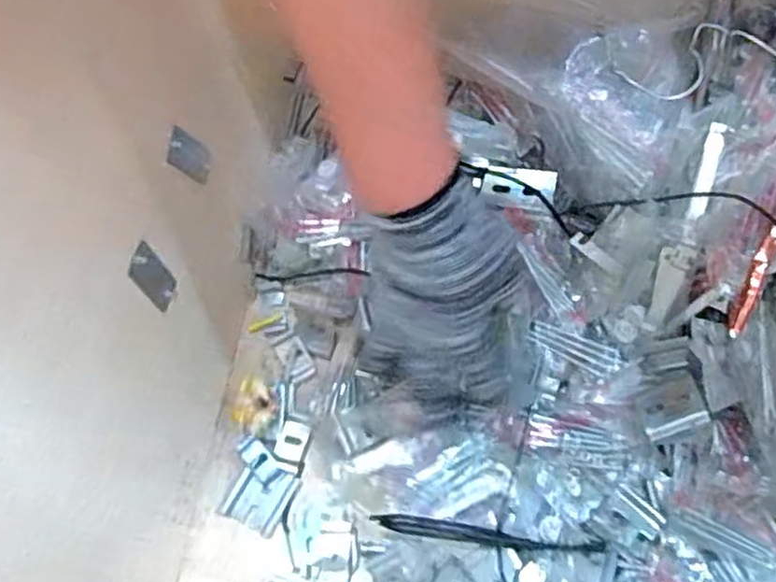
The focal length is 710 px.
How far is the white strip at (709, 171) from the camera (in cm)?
42.0
